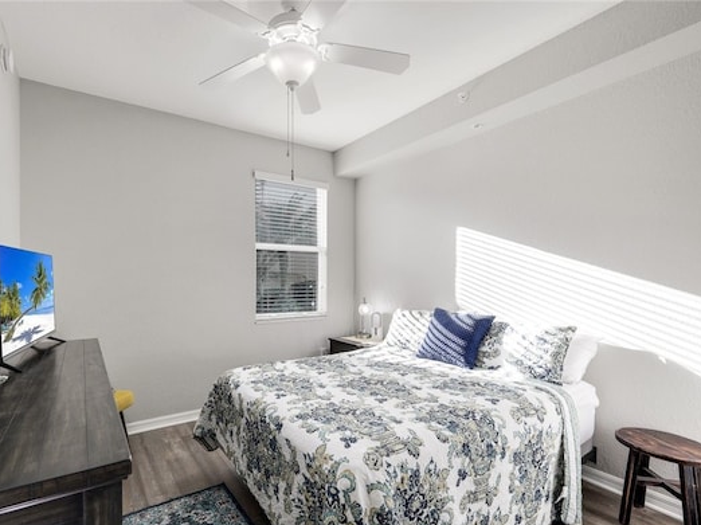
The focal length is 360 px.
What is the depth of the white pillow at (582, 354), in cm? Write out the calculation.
Edges: (590, 334), (565, 384)
Physical size ≈ 35.5 cm
Size in pixels = √((590 − 565)² + (384 − 334)²) = 56 px
Depth = focal length × physical size / size in pixels = 360 × 35.5 / 56 = 228.2 cm
